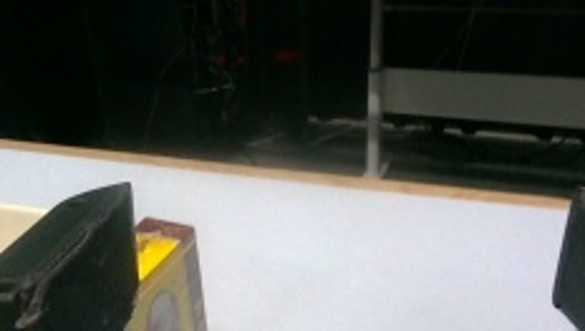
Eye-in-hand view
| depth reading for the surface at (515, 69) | 5.4ft |
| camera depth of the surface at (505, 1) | 5.2ft |
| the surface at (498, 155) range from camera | 6.4ft |
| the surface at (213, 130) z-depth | 6.3ft |
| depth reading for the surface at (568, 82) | 5.0ft |
